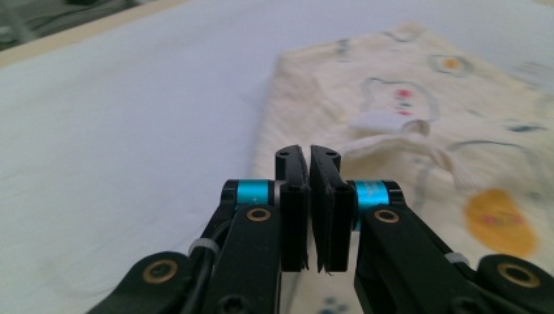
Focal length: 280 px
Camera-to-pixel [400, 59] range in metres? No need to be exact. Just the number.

0.24

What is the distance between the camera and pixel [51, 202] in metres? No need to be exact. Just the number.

0.16

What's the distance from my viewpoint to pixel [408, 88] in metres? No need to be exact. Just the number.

0.21

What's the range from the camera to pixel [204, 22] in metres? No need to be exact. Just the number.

0.28

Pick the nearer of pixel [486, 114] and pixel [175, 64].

pixel [486, 114]

